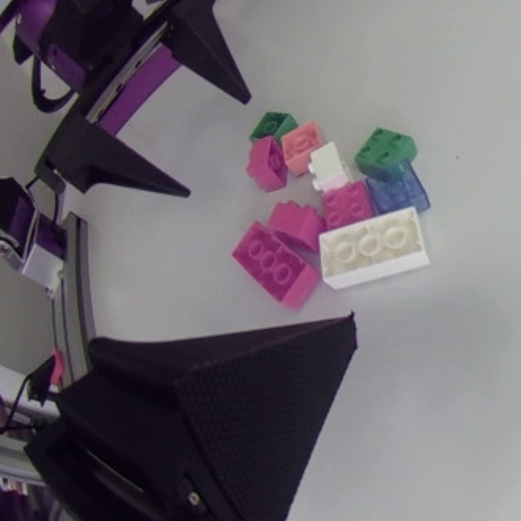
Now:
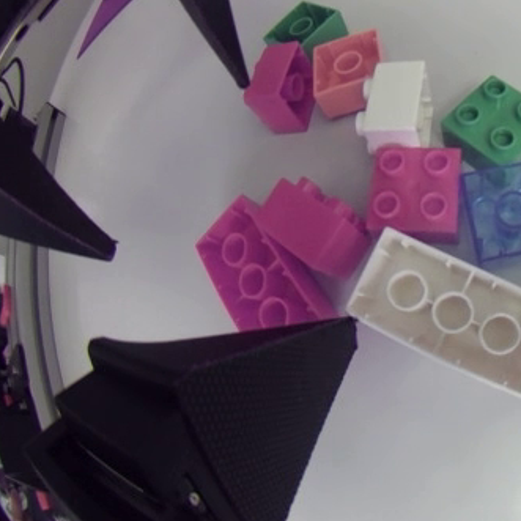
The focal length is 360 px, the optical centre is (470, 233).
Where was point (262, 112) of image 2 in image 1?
[257, 178]
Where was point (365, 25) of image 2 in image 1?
[307, 120]
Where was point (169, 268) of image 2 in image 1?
[209, 286]
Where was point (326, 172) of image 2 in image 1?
[301, 204]
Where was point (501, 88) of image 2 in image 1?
[380, 132]
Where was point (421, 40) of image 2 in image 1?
[340, 120]
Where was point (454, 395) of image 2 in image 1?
[387, 299]
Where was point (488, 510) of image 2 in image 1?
[425, 375]
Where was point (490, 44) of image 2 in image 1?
[380, 112]
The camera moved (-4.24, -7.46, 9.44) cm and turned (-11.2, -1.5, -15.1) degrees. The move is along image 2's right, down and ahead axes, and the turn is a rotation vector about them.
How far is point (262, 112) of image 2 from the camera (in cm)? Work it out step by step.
Same point in image 1: (257, 178)
Lens distortion: too large to triangulate
Depth: about 13.3 cm
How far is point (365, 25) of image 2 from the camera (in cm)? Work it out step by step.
Same point in image 1: (307, 120)
Lens distortion: too large to triangulate
Depth: about 16.8 cm
